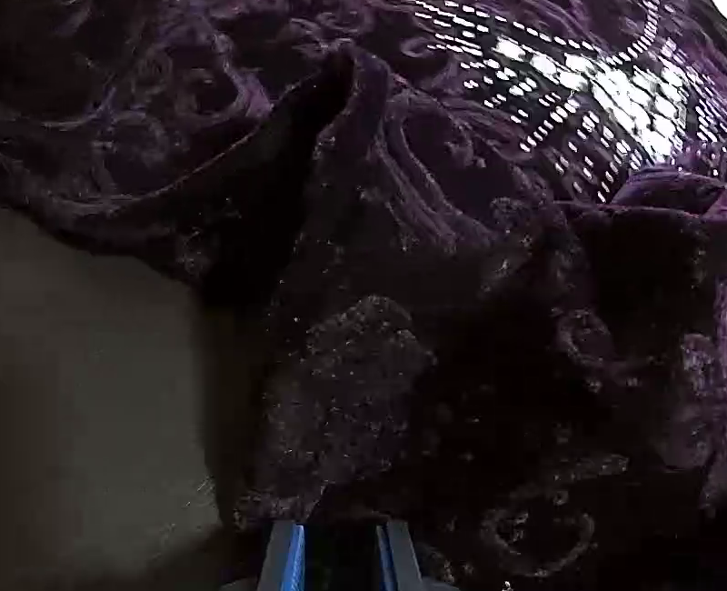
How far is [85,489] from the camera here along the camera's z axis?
4.43 inches

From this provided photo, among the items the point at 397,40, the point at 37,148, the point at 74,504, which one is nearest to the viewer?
the point at 74,504

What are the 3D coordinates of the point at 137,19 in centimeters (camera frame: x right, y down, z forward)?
(-8.1, -10.6, 17.8)

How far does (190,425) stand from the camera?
0.415ft

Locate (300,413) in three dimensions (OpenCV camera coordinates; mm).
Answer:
(-14, 26, 123)

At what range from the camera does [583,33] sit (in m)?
0.247

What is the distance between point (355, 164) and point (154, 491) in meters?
0.088

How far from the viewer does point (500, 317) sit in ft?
0.410

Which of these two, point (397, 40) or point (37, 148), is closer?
point (37, 148)

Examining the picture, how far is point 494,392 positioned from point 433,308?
24 mm

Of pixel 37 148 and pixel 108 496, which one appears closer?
pixel 108 496

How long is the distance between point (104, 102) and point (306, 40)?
0.075m

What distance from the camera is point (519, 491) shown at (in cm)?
12.1

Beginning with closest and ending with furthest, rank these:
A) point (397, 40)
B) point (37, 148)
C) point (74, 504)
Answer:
point (74, 504) < point (37, 148) < point (397, 40)

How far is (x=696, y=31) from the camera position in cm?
29.8

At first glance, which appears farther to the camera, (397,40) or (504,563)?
(397,40)

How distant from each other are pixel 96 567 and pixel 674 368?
139 millimetres

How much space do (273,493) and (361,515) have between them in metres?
0.021

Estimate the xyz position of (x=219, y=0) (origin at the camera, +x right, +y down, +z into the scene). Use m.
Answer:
(-0.055, -0.119, 0.196)

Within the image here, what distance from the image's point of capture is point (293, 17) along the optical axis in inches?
7.77

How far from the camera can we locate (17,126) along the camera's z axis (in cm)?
14.8

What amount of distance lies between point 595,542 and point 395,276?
3.16 inches

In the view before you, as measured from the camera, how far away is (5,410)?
0.114 meters
